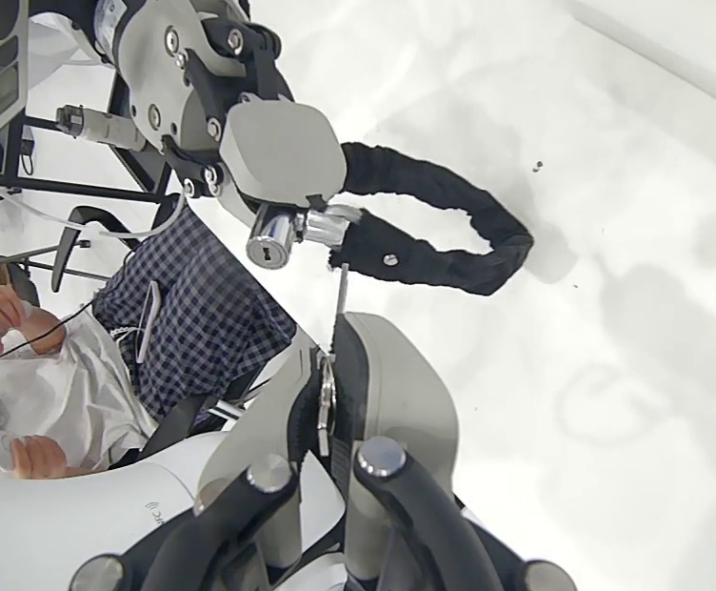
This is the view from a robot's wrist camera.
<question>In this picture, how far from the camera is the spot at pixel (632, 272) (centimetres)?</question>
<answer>36.1 centimetres</answer>
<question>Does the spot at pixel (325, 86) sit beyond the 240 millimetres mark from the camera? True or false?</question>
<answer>true</answer>
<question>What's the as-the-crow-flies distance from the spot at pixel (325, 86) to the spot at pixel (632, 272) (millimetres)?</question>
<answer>384 millimetres</answer>
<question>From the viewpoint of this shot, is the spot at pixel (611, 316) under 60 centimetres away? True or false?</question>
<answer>true</answer>
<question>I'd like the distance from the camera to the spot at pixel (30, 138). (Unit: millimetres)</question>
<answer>2843 millimetres</answer>
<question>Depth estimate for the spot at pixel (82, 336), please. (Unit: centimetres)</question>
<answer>90.3 centimetres</answer>
